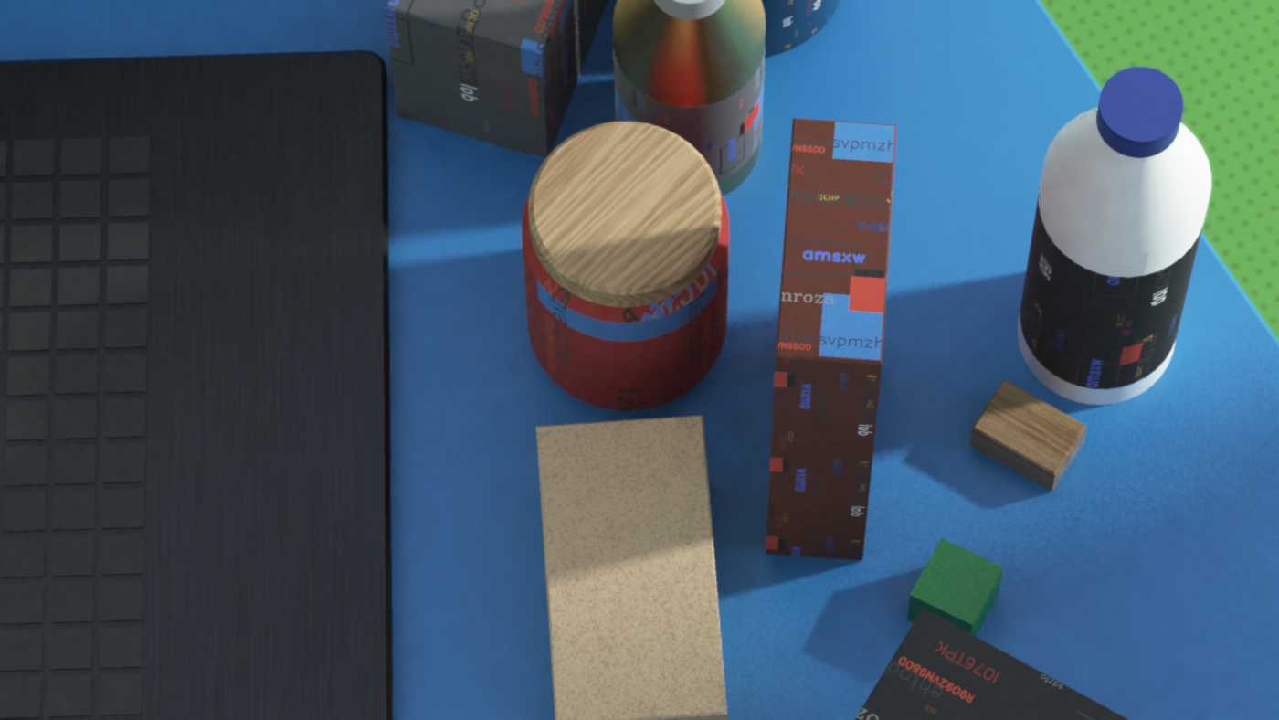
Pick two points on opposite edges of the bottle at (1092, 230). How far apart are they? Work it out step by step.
Physical size ≈ 6.0 cm
Opposite edges: (1034, 219), (1196, 251)
Size in pixels = √((1196 − 1034)² + (251 − 219)²) = 165 px
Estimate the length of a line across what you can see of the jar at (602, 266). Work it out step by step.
Physical size ≈ 7.7 cm
Opposite edges: (523, 266), (728, 266)
Size in pixels = 728 − 523 = 205 px
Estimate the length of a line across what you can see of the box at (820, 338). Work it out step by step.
Physical size ≈ 3.7 cm
Opposite edges: (776, 335), (882, 343)
Size in pixels = √((882 − 776)² + (343 − 335)²) = 106 px
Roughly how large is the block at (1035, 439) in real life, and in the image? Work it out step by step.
Physical size ≈ 3.9 cm
Opposite edges: (984, 410), (1071, 460)
Size in pixels = √((1071 − 984)² + (460 − 410)²) = 100 px
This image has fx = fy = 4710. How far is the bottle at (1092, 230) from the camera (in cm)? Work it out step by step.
Distance from the camera = focal length × physical size ÷ size in pixels = 4710 × 6.0 ÷ 165 = 171.3 cm
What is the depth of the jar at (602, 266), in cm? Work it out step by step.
Distance from the camera = focal length × physical size ÷ size in pixels = 4710 × 7.7 ÷ 205 = 176.9 cm
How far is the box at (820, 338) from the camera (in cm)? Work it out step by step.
Distance from the camera = focal length × physical size ÷ size in pixels = 4710 × 3.7 ÷ 106 = 164.4 cm
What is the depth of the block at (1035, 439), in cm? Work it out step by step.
Distance from the camera = focal length × physical size ÷ size in pixels = 4710 × 3.9 ÷ 100 = 183.7 cm
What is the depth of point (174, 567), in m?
1.803
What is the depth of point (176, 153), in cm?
187.5
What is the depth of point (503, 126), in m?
1.870
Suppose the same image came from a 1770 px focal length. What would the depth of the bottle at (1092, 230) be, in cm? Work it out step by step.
Distance from the camera = focal length × physical size ÷ size in pixels = 1770 × 6.0 ÷ 165 = 64.4 cm
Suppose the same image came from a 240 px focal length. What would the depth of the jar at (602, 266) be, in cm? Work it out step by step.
Distance from the camera = focal length × physical size ÷ size in pixels = 240 × 7.7 ÷ 205 = 9.0 cm
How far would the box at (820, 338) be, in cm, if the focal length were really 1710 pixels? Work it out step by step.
Distance from the camera = focal length × physical size ÷ size in pixels = 1710 × 3.7 ÷ 106 = 59.7 cm
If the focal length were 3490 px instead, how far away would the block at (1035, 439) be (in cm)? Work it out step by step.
Distance from the camera = focal length × physical size ÷ size in pixels = 3490 × 3.9 ÷ 100 = 136.1 cm
